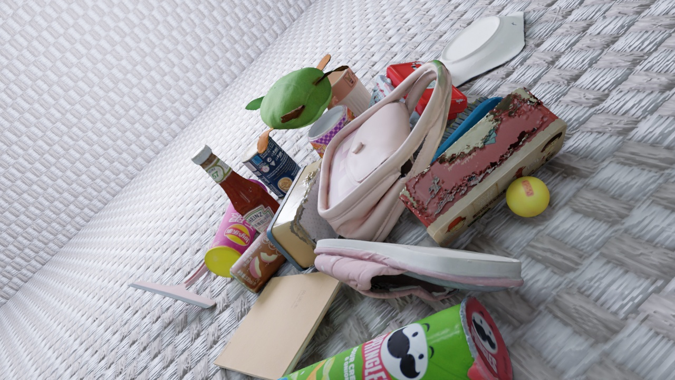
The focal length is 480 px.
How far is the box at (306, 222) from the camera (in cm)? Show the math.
Opposite edges: (320, 159), (301, 270)
True span across the line of sight ≈ 16.4 cm
Span in the image = √((320 - 301)² + (270 - 159)²) = 113 px
Distance = focal length × true span / span in the image = 480 × 16.4 / 113 = 69.7 cm
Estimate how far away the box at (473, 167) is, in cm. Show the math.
Opposite edges: (421, 222), (549, 109)
True span across the line of sight ≈ 17.8 cm
Span in the image = √((549 - 421)² + (222 - 109)²) = 171 px
Distance = focal length × true span / span in the image = 480 × 17.8 / 171 = 50.0 cm
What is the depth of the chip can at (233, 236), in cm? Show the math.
Opposite edges: (243, 217), (216, 274)
True span across the line of sight ≈ 11.9 cm
Span in the image = √((243 - 216)² + (274 - 217)²) = 63 px
Distance = focal length × true span / span in the image = 480 × 11.9 / 63 = 90.7 cm
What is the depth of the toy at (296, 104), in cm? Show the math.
Opposite edges: (257, 152), (346, 66)
True span across the line of sight ≈ 22.2 cm
Span in the image = √((346 - 257)² + (152 - 66)²) = 124 px
Distance = focal length × true span / span in the image = 480 × 22.2 / 124 = 85.9 cm
